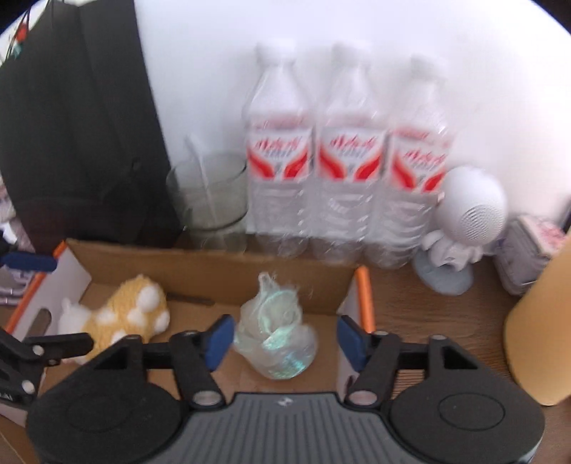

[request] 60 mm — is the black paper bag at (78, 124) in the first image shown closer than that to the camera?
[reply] No
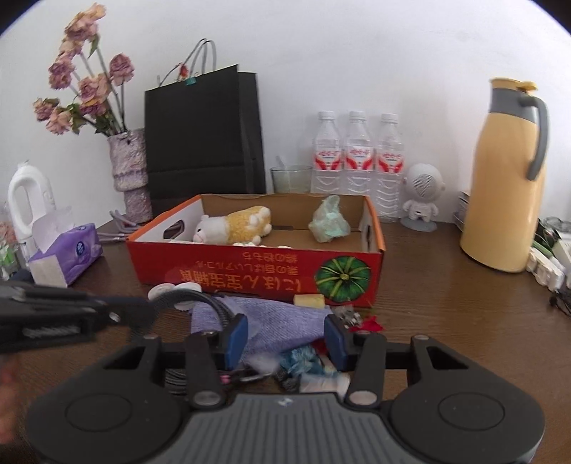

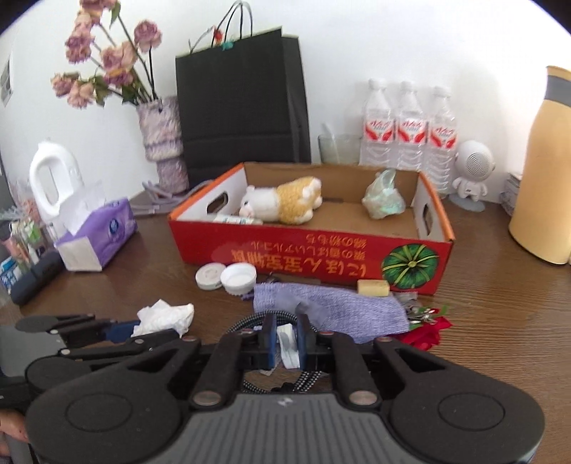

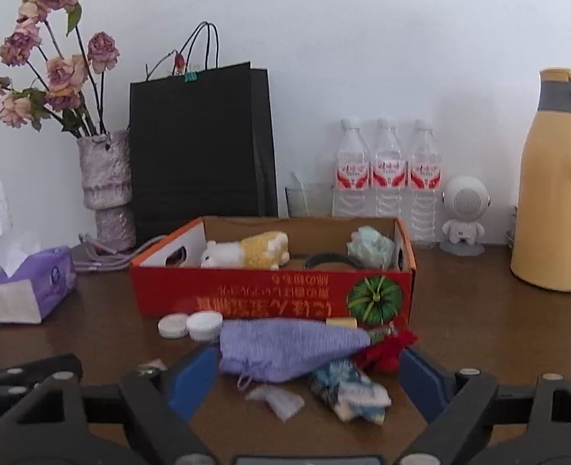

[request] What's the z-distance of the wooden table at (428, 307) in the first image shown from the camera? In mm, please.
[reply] 246 mm
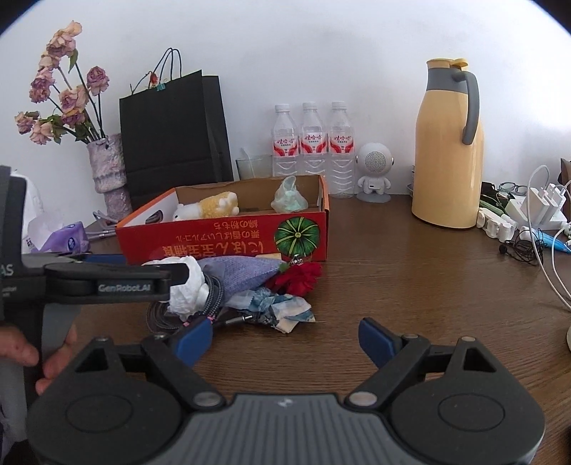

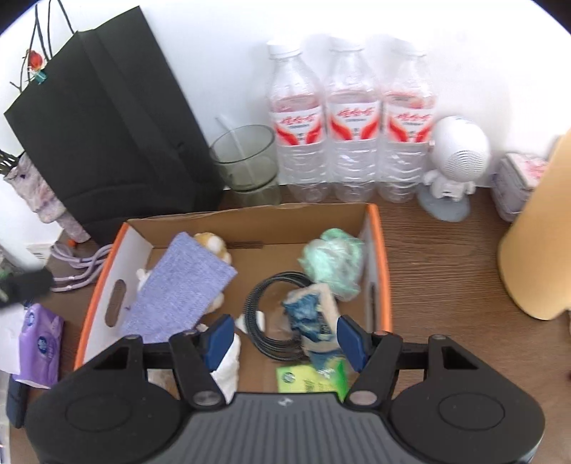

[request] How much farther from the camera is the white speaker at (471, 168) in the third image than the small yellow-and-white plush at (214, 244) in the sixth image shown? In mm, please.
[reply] 89 mm
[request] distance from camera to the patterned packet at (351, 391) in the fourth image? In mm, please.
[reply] 270 mm
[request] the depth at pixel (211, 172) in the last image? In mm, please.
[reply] 365 mm
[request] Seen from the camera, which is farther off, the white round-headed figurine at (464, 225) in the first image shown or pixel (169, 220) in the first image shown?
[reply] Pixel (169, 220) in the first image shown
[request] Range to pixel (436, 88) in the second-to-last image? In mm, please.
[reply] 336 mm
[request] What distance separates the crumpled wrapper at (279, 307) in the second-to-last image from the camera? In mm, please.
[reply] 244 mm
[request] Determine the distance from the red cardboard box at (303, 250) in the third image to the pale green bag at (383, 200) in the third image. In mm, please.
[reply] 174 mm
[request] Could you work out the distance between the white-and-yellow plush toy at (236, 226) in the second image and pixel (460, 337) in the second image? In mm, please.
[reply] 335 mm
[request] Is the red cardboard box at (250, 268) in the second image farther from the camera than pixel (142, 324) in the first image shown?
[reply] Yes
